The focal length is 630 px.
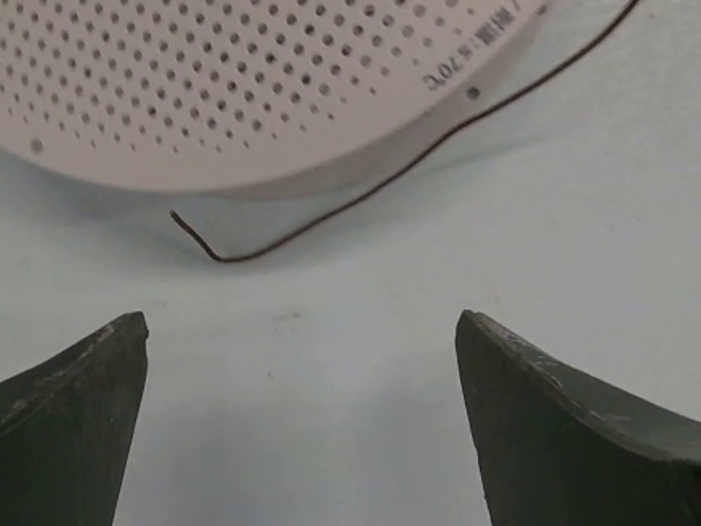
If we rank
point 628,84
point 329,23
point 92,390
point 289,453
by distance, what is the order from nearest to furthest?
point 92,390 < point 329,23 < point 628,84 < point 289,453

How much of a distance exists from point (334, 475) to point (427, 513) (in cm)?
3.2

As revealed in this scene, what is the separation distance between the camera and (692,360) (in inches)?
7.36

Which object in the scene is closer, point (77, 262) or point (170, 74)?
point (170, 74)

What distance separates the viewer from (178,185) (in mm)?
137

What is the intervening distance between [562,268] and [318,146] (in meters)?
0.09

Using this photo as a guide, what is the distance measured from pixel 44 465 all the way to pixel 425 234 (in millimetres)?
131

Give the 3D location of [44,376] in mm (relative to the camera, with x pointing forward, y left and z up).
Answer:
(100, 51, -19)

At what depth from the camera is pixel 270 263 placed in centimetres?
20.2

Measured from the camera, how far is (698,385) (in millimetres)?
187

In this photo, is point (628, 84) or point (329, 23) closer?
point (329, 23)

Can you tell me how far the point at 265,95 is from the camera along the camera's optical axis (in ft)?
0.43

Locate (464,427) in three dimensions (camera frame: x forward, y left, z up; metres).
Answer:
(0.197, -0.035, -0.050)

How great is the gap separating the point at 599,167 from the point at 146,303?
0.15 m

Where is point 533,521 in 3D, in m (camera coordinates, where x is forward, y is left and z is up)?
(0.103, -0.029, -0.042)

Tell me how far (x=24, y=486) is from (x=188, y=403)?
12.8 centimetres

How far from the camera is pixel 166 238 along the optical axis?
0.21 metres

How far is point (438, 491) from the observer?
0.655ft

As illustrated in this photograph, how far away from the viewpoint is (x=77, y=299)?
21.3 centimetres

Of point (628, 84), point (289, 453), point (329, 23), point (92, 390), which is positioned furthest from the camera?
point (289, 453)

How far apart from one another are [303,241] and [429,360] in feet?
0.18

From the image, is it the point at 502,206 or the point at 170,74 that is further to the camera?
the point at 502,206

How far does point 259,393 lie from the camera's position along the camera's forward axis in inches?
8.09
